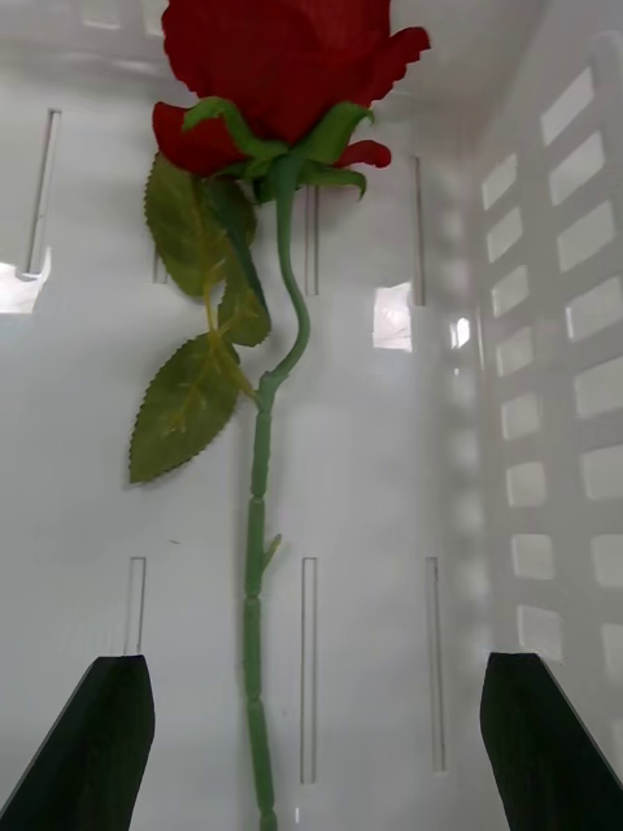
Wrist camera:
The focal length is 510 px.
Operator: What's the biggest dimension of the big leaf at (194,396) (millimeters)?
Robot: It comes to about 58 mm.
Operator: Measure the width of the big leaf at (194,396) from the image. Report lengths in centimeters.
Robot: My estimate is 3.0 cm.
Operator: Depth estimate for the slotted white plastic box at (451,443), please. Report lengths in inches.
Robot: Its depth is about 7.9 in.
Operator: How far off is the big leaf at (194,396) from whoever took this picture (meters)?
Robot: Looks like 0.190 m.
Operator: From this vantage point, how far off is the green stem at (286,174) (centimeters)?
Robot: Looks like 19.1 cm.
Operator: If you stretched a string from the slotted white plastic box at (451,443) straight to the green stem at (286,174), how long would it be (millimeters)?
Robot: About 121 mm, straight-line.
